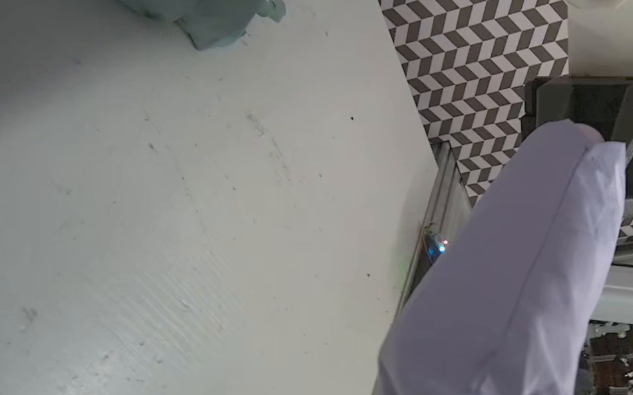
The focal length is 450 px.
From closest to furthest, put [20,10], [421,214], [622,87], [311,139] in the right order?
[622,87] < [20,10] < [311,139] < [421,214]

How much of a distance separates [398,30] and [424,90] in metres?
0.095

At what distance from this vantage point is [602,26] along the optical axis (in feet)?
0.658

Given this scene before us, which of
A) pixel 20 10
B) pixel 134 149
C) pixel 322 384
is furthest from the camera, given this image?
pixel 322 384

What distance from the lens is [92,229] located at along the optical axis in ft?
0.825

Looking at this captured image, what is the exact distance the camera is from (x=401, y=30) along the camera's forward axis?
0.673 metres

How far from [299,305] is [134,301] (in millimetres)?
131

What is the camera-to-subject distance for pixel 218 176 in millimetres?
319

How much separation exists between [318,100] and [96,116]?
20.7 centimetres

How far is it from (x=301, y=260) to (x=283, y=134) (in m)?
0.094

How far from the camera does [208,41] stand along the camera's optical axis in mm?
311

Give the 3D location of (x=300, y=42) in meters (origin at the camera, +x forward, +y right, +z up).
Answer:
(0.424, -0.008, 0.127)

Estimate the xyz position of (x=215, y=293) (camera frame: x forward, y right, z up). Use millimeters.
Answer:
(302, -55, -55)

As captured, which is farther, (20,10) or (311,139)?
(311,139)

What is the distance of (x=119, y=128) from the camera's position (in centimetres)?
27.1

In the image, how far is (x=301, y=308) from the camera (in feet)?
1.195

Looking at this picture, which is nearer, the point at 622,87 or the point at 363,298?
the point at 622,87

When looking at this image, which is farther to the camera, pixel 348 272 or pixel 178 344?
pixel 348 272

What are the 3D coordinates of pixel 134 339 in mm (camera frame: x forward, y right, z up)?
(258, -82, -66)

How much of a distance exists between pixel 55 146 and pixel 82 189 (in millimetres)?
19

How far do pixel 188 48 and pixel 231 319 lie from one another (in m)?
0.158

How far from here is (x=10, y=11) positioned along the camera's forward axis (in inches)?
9.51

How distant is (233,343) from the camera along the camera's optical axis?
306 millimetres
